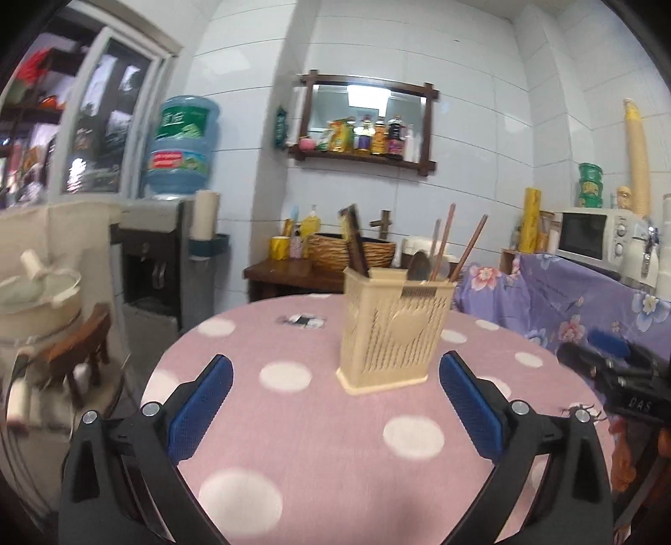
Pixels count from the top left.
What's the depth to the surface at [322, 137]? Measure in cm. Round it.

116 centimeters

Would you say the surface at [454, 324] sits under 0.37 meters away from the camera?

no

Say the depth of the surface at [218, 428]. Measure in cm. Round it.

22 centimeters

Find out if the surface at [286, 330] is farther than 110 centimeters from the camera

no

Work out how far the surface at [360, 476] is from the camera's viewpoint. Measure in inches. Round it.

7 inches

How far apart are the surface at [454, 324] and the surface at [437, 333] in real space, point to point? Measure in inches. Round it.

12 inches

